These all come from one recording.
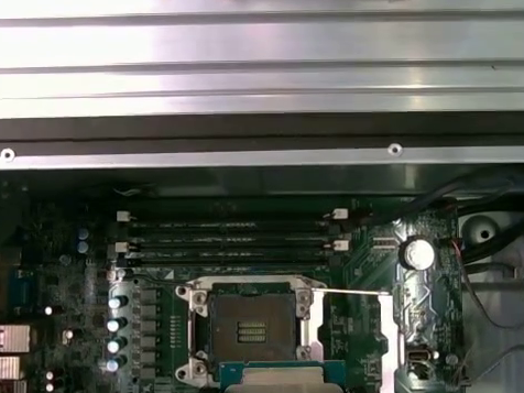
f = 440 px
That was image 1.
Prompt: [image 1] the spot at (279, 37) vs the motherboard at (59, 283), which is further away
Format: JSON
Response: {"result": "spot at (279, 37)"}

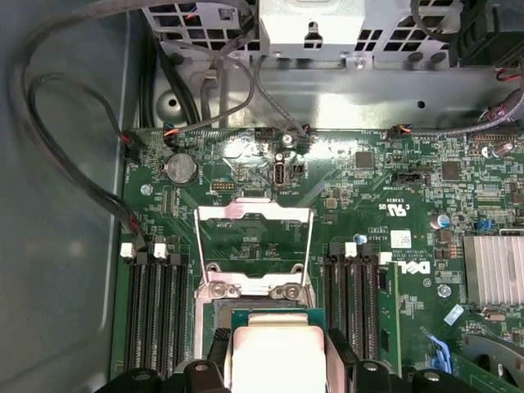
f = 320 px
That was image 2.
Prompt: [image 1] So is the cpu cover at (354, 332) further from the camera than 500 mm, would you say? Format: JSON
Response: {"result": false}

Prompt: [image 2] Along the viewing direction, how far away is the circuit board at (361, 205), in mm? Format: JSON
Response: {"result_mm": 214}

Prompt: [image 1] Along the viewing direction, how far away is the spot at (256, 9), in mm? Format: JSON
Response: {"result_mm": 344}

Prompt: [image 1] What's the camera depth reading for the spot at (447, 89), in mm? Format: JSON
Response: {"result_mm": 334}

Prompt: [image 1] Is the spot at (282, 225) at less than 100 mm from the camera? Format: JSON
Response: {"result": false}

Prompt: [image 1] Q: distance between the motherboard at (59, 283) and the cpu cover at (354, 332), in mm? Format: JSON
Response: {"result_mm": 204}

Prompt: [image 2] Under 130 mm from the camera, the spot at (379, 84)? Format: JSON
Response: {"result": false}

